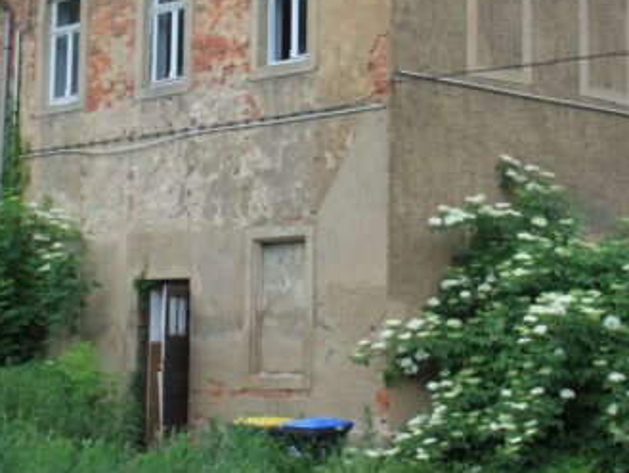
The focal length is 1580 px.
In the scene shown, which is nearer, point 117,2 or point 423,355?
point 423,355

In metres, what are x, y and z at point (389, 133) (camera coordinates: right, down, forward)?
(0.71, -0.98, 15.00)

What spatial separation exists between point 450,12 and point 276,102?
2014mm

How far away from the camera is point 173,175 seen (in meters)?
17.4

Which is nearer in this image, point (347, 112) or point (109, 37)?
point (347, 112)

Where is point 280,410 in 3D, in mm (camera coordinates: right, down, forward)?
(-337, 1723, 15956)

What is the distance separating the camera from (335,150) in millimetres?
15543

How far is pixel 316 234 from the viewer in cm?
1568

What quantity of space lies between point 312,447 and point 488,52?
4.53 meters

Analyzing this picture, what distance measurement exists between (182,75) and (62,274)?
2615 mm

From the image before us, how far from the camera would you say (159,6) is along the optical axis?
1796 centimetres

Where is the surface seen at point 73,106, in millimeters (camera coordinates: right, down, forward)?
(-2833, -1536, 18719)

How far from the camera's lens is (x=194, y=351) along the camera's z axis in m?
17.0

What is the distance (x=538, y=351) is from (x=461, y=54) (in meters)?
3.48

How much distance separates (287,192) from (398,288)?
174 centimetres

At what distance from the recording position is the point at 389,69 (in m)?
15.0

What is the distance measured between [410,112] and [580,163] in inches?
103

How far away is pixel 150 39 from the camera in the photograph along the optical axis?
17946 millimetres

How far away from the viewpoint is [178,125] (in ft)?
57.0

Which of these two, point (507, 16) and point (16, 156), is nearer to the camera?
point (507, 16)

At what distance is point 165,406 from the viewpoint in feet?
55.4
